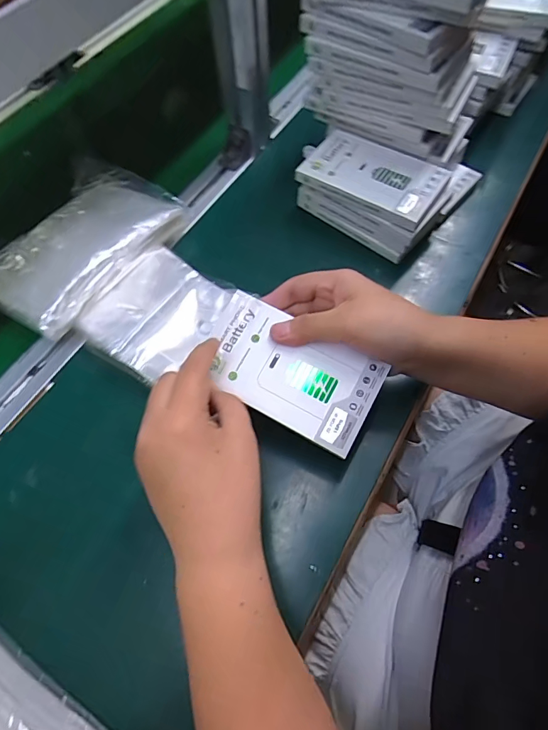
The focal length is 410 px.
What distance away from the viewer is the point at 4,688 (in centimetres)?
24.5

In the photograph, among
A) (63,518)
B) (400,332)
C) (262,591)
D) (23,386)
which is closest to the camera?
(262,591)

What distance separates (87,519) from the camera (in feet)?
1.455

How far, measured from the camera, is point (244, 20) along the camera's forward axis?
15.51 inches

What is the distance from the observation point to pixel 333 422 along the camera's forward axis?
0.296m

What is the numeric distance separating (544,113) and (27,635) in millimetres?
947

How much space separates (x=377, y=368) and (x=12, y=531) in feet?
1.279

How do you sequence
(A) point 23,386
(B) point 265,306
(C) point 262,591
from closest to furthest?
1. (C) point 262,591
2. (B) point 265,306
3. (A) point 23,386

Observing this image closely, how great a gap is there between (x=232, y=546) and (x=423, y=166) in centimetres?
38.8

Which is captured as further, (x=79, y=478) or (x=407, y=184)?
(x=79, y=478)

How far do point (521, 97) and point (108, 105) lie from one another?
26.21 inches

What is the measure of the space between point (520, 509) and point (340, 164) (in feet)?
1.120

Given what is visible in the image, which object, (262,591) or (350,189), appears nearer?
(262,591)

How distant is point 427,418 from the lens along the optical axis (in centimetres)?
46.6

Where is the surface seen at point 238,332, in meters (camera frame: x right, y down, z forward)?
(-0.027, -0.025, 0.317)

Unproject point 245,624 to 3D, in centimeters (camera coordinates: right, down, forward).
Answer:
(-1.5, 13.6, 21.5)

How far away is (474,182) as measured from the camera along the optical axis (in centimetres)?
45.2

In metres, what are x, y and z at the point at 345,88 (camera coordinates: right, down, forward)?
(0.069, -0.268, 0.399)

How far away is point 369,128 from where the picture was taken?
419mm

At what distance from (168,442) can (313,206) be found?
329 millimetres

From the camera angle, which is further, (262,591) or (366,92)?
(366,92)

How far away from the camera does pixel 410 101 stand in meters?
0.376

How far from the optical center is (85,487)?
1.481ft
